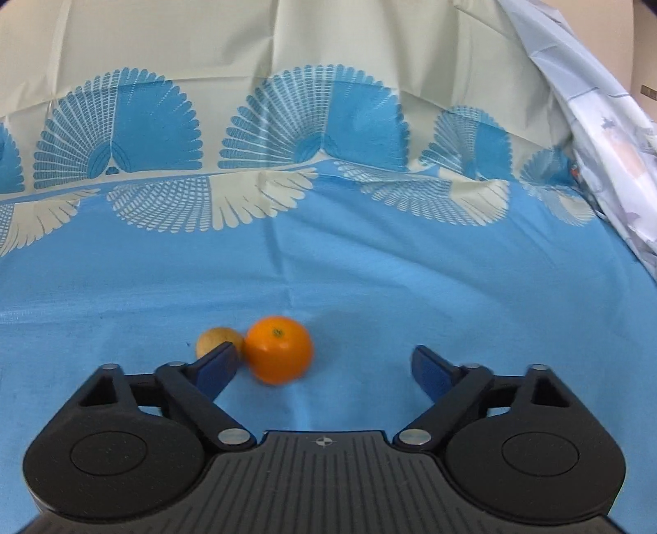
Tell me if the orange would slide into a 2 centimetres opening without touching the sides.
no
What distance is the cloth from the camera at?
approximately 23 centimetres
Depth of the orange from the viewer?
approximately 15 centimetres
